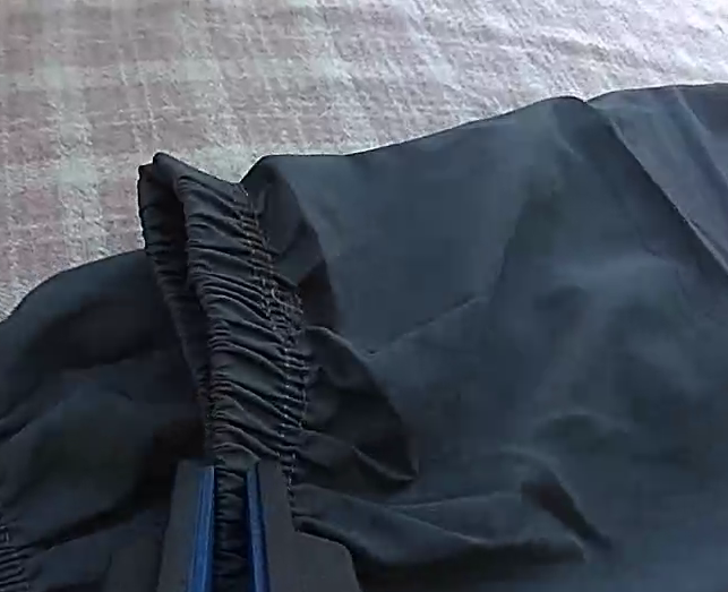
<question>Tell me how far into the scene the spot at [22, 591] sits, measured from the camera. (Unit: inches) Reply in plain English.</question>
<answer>Roughly 4.8 inches from the viewpoint.</answer>
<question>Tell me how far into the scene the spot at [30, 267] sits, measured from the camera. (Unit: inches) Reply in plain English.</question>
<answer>Roughly 6.5 inches from the viewpoint.</answer>
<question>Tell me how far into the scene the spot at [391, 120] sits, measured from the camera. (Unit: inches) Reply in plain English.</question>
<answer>Roughly 9.4 inches from the viewpoint.</answer>
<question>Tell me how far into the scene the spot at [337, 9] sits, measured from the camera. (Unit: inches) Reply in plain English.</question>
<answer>Roughly 10.2 inches from the viewpoint.</answer>
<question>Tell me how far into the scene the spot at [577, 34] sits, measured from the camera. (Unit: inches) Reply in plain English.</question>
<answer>Roughly 12.5 inches from the viewpoint.</answer>
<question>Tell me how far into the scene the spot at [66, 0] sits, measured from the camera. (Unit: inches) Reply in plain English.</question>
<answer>Roughly 8.5 inches from the viewpoint.</answer>
